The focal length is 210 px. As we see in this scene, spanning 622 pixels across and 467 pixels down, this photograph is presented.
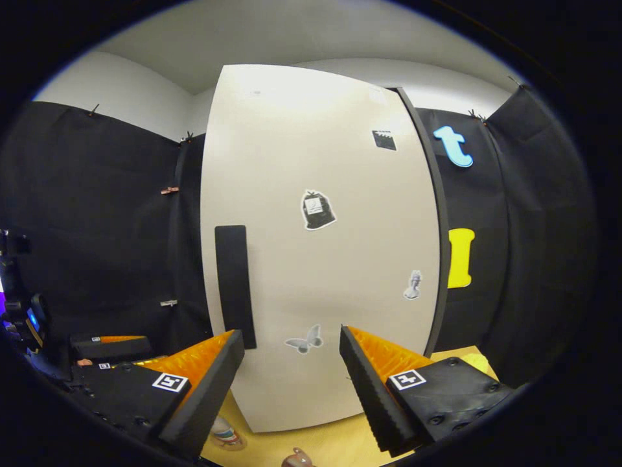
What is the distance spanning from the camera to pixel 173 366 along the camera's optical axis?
2.82 inches

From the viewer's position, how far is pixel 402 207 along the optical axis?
314 millimetres

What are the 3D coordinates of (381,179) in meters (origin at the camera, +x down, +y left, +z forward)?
(-0.099, -0.117, 0.316)

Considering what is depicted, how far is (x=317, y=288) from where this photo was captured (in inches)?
11.77

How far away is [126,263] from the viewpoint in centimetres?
62.6

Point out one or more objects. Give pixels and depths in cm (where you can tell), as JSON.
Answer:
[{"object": "black handle", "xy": [233, 285]}, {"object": "bottle", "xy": [224, 432]}, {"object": "door", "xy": [325, 260], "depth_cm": 30.3}]

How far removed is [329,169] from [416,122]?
0.768ft

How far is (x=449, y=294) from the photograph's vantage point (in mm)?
813

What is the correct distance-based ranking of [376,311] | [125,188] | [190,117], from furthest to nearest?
[190,117] → [125,188] → [376,311]

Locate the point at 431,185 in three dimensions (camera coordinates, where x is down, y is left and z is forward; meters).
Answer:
(-0.096, -0.217, 0.318)

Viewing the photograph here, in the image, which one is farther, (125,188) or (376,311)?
(125,188)

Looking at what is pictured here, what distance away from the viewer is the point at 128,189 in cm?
69.1

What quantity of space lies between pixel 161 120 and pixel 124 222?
124.1 cm

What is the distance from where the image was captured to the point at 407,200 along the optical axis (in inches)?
12.41

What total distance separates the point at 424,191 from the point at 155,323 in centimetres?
114.4

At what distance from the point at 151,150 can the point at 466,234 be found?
1.74 m

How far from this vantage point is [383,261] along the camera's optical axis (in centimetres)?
30.7

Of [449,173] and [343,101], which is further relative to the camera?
[449,173]
